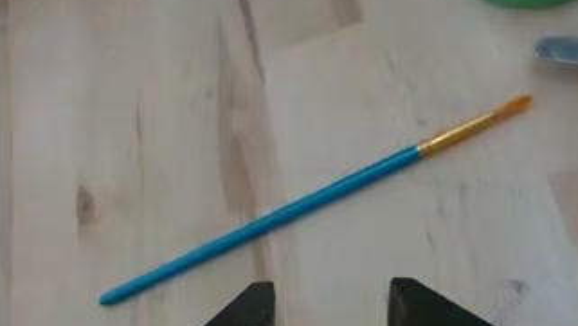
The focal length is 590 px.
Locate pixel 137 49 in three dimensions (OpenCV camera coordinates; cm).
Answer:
(-6.7, -5.0, 26.1)

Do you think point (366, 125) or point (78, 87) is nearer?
point (366, 125)

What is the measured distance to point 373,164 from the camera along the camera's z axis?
0.21m

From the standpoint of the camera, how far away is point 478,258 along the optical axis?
0.19 meters

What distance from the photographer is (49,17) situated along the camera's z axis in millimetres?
283

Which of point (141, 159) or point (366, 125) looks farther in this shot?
point (141, 159)

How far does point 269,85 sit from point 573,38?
11.0cm

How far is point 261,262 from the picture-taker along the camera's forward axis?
0.21 meters

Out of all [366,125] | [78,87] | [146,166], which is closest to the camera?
[366,125]

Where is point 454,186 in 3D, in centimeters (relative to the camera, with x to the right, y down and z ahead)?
(5.6, 0.8, 20.0)

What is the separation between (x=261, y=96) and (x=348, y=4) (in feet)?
0.17

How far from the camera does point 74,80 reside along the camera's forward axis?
0.868ft

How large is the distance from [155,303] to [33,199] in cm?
7.8

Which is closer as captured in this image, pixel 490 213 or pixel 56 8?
pixel 490 213

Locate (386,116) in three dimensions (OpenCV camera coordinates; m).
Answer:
(0.035, -0.017, 0.216)

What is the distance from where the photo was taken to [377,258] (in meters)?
0.20

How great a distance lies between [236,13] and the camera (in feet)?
0.83

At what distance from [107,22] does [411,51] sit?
5.53 inches

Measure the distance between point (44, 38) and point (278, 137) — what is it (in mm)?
134

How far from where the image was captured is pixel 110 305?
0.22 metres

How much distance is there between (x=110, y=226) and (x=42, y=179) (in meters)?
0.04

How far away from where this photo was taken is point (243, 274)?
20.9 centimetres

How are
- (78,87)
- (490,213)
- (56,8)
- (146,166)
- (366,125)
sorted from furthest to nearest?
(56,8) → (78,87) → (146,166) → (366,125) → (490,213)
